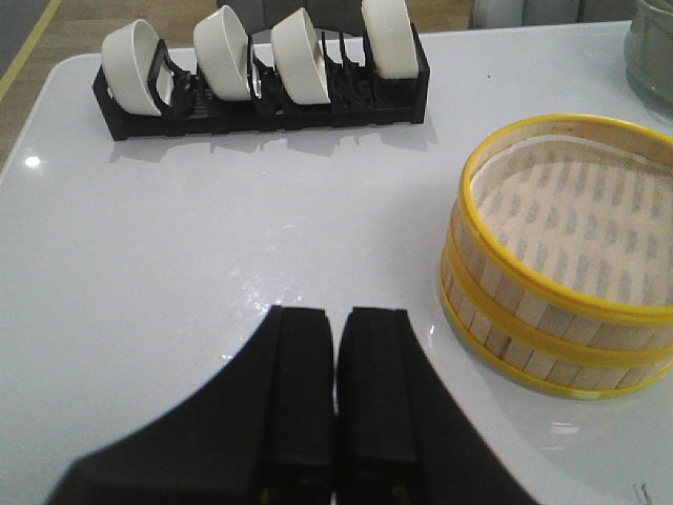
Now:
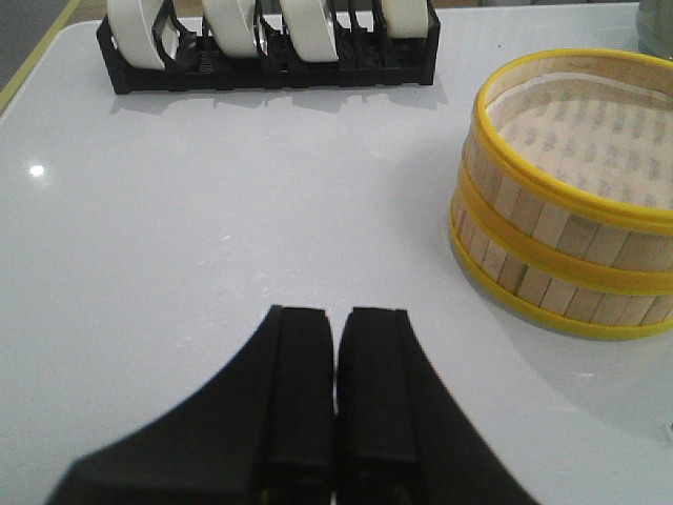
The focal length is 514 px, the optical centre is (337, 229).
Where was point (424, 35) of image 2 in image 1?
[414, 76]
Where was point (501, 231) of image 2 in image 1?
[486, 305]
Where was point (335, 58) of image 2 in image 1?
[328, 100]
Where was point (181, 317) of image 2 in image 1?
[188, 385]
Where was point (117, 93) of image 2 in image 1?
[115, 139]
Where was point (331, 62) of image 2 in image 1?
[324, 104]
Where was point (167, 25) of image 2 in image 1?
[161, 67]
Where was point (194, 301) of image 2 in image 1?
[199, 368]
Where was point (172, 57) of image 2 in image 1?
[167, 102]
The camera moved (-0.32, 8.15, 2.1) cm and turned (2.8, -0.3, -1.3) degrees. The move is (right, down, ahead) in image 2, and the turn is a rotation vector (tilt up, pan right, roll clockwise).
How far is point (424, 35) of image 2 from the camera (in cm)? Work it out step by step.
Same point in image 1: (414, 76)
Lens distortion: small
Corrected for the turn = (414, 76) rotated by (-2.8, 0.3, 1.3) degrees = (419, 105)
Shift in y = 105 - 35 = 70 px
Pixels from centre = 105 - 229 = -124 px
Depth = (focal length * move down - pixels from centre * move ahead) / shift = (514 * 8.15 - (-124) * 2.1) / 70 = (4189.1 - (-260.4)) / 70 = 4449.5 / 70 = 63.6 cm
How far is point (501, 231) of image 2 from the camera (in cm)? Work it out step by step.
Same point in image 1: (486, 305)
Lens distortion: small
Corrected for the turn = (486, 305) rotated by (-2.8, 0.3, 1.3) degrees = (488, 334)
Shift in y = 334 - 231 = 103 px
Pixels from centre = 334 - 229 = 105 px
Depth = (focal length * move down - pixels from centre * move ahead) / shift = (514 * 8.15 - 105 * 2.1) / 103 = (4189.1 - 220.5) / 103 = 3968.6 / 103 = 38.5 cm
